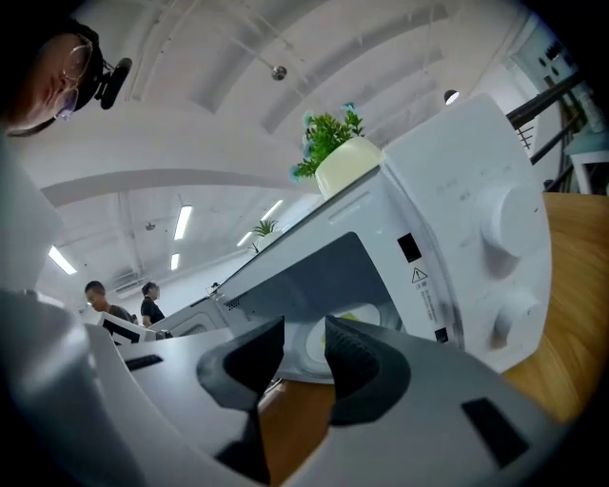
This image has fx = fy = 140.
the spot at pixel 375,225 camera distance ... 0.106 meters
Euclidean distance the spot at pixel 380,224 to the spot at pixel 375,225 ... 0.004 meters
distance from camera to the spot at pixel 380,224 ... 0.104 meters
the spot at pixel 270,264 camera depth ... 0.167 meters
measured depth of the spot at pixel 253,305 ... 0.318 meters
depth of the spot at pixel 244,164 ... 1.652 meters
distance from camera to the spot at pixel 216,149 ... 1.361 meters
